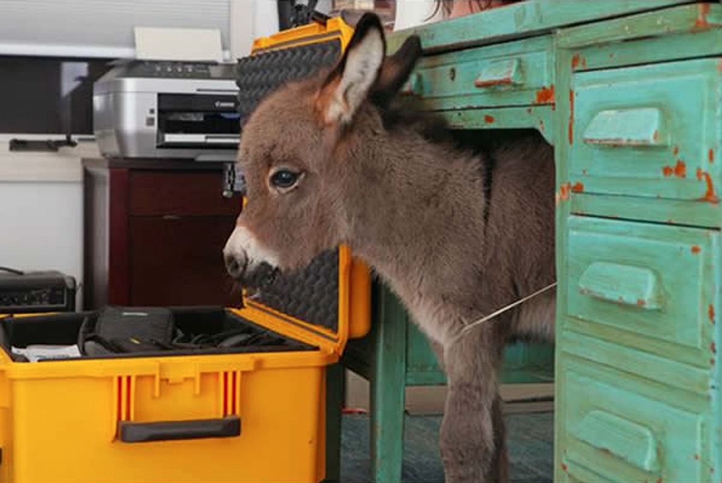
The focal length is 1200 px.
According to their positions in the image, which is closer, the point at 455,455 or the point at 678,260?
the point at 678,260

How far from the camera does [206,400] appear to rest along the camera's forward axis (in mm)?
2117

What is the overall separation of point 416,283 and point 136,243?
180 centimetres

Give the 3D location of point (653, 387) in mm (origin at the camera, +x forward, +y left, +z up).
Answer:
(1398, -340, -170)

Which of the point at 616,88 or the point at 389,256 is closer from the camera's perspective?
the point at 616,88

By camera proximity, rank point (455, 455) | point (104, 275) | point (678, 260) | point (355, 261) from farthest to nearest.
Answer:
1. point (104, 275)
2. point (355, 261)
3. point (455, 455)
4. point (678, 260)

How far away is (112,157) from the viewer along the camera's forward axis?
353 centimetres

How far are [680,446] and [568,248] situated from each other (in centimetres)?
31

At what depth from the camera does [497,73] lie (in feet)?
5.84

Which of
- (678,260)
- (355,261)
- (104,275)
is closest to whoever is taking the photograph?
(678,260)

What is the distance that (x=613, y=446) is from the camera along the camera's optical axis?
147cm

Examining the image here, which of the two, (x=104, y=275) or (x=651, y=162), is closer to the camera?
(x=651, y=162)

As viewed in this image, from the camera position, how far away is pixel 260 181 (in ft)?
6.16

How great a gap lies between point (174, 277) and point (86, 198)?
0.62 meters

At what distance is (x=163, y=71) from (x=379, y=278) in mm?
1602

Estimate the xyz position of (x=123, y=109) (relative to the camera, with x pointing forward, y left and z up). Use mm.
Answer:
(3488, 687, 382)

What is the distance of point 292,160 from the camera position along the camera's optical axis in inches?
72.7

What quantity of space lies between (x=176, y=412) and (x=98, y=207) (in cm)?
180

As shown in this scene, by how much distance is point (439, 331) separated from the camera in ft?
6.11

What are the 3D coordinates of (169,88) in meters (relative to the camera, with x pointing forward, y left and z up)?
(3.53, 0.56, 0.45)

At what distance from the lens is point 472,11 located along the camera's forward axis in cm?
210

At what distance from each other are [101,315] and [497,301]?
99 centimetres

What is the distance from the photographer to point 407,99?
6.80 ft
